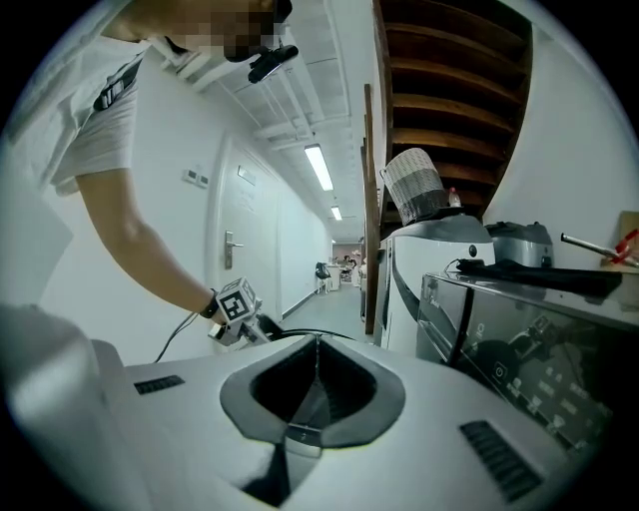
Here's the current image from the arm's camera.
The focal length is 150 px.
1. Given 1 foot, is the white appliance at (439, 235) nearer the camera than that? (yes/no)
No.
